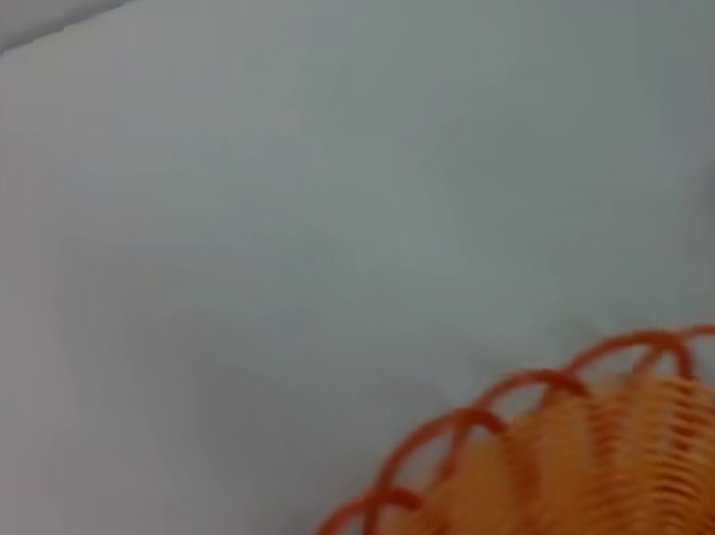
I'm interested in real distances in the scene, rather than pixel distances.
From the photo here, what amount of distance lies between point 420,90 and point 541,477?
0.576 ft

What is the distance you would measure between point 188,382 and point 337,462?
48 mm

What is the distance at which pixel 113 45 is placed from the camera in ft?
1.330

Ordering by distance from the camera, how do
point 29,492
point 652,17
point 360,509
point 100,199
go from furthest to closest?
point 652,17 > point 100,199 > point 29,492 > point 360,509

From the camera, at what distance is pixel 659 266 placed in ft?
1.236

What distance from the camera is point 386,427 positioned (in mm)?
320

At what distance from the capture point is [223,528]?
293 mm

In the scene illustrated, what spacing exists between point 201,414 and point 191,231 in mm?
67

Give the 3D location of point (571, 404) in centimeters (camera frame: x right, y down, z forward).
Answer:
(5.5, 3.5, 29.1)

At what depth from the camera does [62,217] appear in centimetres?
35.1

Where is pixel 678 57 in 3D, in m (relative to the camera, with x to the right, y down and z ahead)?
(0.130, -0.086, 0.457)

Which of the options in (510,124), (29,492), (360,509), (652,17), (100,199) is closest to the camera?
(360,509)

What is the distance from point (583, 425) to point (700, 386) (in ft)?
0.118

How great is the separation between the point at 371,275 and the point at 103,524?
0.367 ft

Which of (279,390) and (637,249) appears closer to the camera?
(279,390)

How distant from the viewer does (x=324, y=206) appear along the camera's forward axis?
0.371m

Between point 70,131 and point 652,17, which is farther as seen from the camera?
point 652,17

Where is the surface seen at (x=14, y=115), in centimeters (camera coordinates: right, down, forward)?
(-11.1, -5.0, 37.6)

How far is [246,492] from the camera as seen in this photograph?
0.987 feet

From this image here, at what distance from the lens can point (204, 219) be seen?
35.9 cm

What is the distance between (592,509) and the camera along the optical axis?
0.295m

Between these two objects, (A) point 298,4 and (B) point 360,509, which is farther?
(A) point 298,4

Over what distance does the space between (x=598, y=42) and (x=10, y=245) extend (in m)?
0.244
